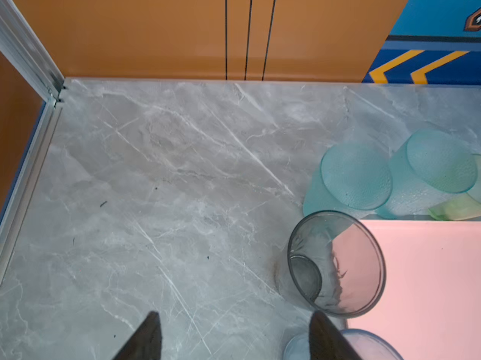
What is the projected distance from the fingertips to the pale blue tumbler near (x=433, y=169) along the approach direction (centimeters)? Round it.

That'd be 20 centimeters.

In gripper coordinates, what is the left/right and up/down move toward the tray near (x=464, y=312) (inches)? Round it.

Move the gripper 11 inches right and 8 inches down.

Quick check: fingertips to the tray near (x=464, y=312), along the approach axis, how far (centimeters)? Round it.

Approx. 16 centimeters.

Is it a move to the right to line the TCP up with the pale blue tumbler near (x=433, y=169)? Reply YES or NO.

YES

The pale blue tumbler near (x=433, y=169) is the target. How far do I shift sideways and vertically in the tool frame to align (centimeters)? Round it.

Go 22 centimeters right and 3 centimeters down.

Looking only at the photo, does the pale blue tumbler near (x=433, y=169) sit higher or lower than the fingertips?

The pale blue tumbler near (x=433, y=169) is higher in the photo.

